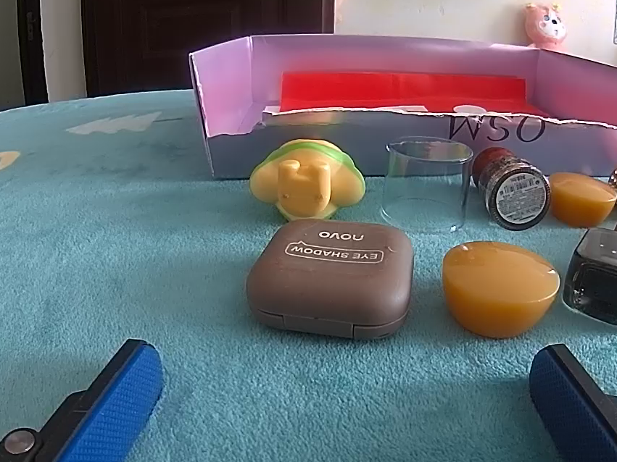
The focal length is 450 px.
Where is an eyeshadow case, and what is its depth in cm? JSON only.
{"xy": [330, 282], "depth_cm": 12.1}
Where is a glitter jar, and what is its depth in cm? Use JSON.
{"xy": [515, 190], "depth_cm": 18.2}
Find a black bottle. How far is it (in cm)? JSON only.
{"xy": [616, 276], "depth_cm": 12.1}
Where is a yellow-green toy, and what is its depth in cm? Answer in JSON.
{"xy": [308, 186], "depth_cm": 17.0}
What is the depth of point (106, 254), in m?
0.16
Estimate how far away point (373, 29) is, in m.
1.27
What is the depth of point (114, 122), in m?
0.36
